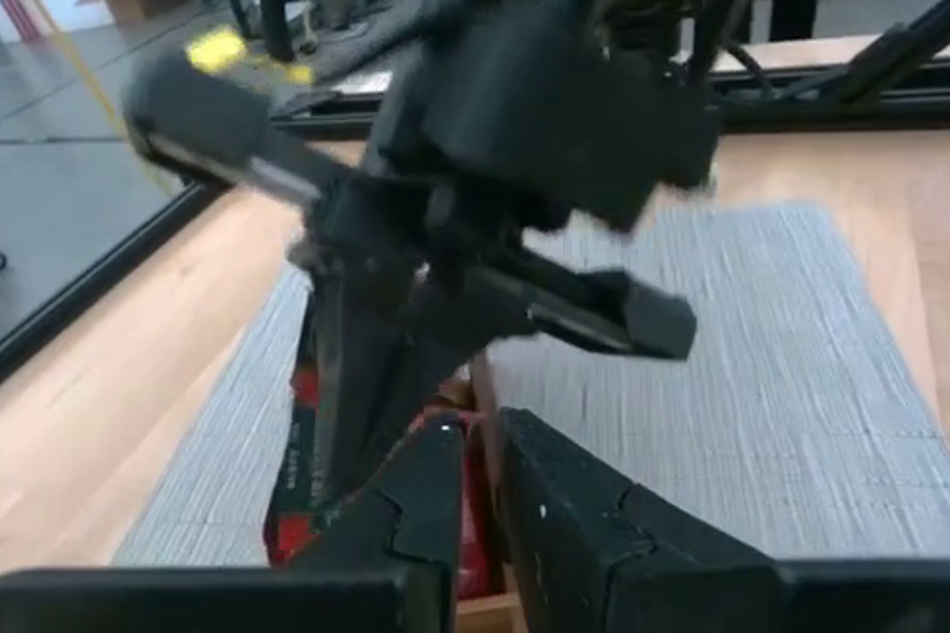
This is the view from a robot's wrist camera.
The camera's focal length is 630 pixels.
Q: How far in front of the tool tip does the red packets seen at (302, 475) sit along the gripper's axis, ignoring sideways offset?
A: ~7.9 centimeters
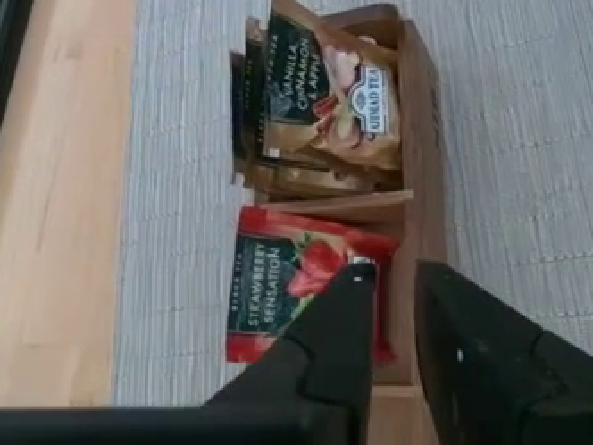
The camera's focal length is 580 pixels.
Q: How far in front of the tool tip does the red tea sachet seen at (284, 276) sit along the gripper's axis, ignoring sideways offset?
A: ~12.3 centimeters
